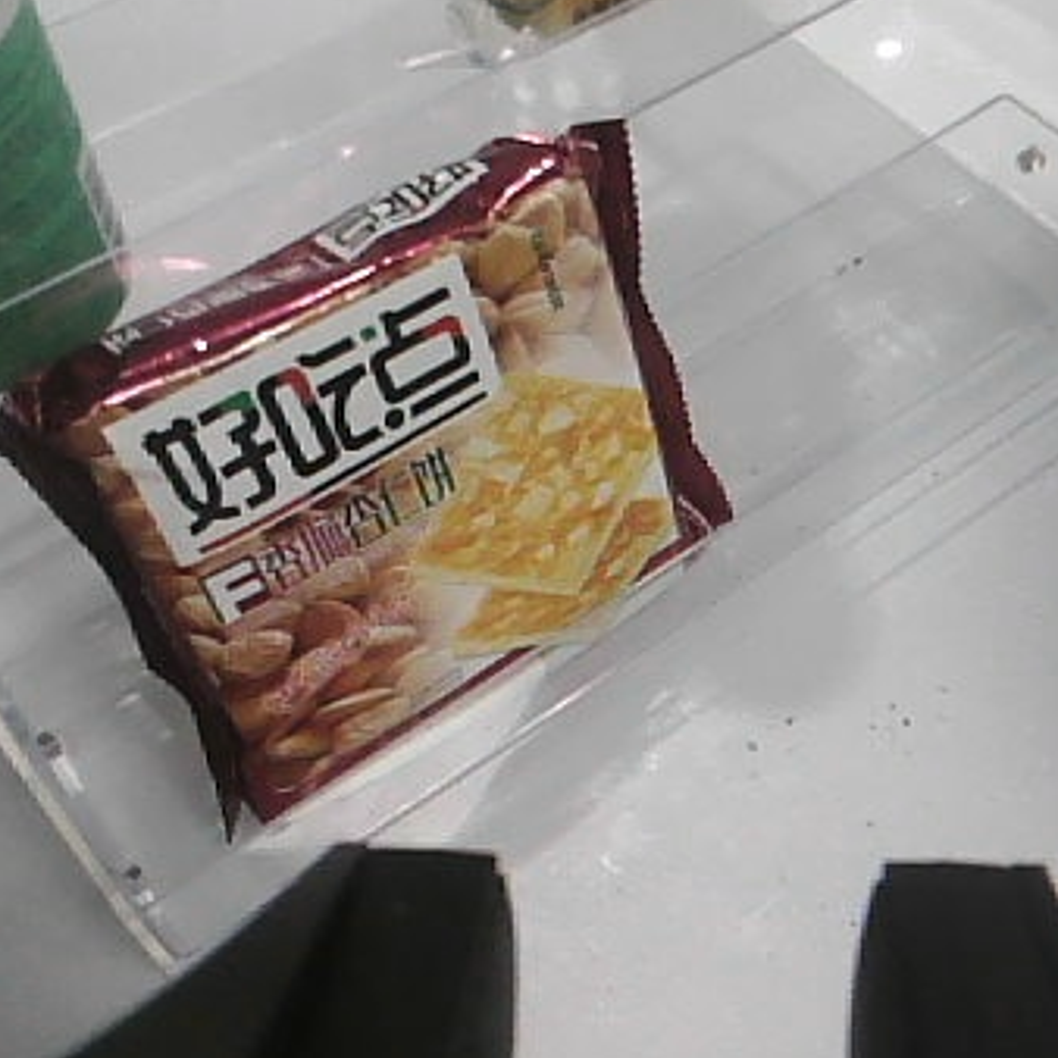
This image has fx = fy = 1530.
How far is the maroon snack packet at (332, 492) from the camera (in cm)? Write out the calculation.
Actual span ≈ 13.4 cm
Opposite edges: (128, 612), (647, 309)
Span in the image = √((647 − 128)² + (612 − 309)²) = 601 px
Depth = focal length × actual span ÷ span in the image = 1530 × 13.4 ÷ 601 = 34.1 cm
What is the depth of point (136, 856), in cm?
37.7
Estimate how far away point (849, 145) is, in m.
0.524
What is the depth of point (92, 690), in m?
0.404
